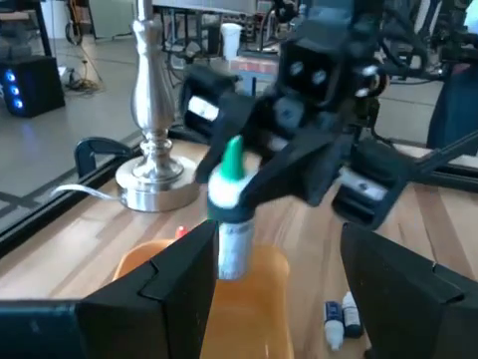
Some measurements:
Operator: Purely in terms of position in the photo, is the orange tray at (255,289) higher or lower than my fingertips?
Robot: In the photo, the orange tray at (255,289) appears lower than the fingertips.
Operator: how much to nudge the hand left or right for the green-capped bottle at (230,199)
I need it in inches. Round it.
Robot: Around 1 in to the left.
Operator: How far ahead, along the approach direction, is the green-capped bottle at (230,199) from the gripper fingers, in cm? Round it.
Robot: 8 cm more.
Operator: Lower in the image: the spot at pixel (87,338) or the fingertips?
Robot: The spot at pixel (87,338) is lower in the image.
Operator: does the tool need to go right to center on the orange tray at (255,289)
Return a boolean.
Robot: False
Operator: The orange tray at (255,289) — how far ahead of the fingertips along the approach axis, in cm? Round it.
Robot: The orange tray at (255,289): 17 cm.
